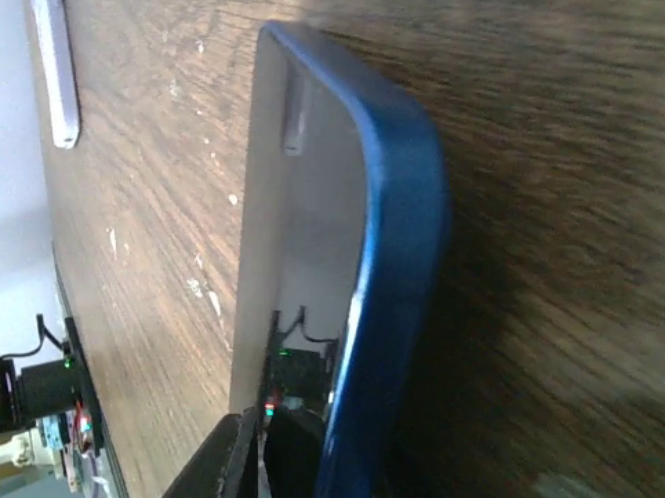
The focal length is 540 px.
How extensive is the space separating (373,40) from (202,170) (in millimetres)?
91

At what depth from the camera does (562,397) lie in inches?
2.51

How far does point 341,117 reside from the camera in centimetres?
6.4

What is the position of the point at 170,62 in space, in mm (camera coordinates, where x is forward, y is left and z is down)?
(174, 53, -61)

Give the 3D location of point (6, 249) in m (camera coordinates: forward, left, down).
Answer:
(0.809, 0.510, 0.000)

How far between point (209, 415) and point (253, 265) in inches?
3.82

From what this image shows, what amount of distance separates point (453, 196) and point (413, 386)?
3.3 centimetres

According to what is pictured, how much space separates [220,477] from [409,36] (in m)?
0.065

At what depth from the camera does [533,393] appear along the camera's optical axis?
0.220 ft

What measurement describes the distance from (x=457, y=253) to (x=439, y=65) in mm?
25

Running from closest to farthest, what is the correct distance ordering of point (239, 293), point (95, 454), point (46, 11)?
point (239, 293) → point (46, 11) → point (95, 454)

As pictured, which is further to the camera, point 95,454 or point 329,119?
point 95,454

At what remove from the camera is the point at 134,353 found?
1.028 feet

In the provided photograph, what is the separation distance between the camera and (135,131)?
23.0cm

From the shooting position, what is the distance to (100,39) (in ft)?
0.888

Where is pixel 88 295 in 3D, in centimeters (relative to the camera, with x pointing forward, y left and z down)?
(48.3, 22.4, 4.3)

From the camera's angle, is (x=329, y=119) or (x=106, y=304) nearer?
(x=329, y=119)

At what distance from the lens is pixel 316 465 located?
6.7 cm

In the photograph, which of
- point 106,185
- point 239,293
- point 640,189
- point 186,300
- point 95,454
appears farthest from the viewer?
point 95,454

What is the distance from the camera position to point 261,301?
0.115 m

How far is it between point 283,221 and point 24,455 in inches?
66.02

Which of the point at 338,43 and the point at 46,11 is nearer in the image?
the point at 338,43

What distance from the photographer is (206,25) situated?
0.468ft
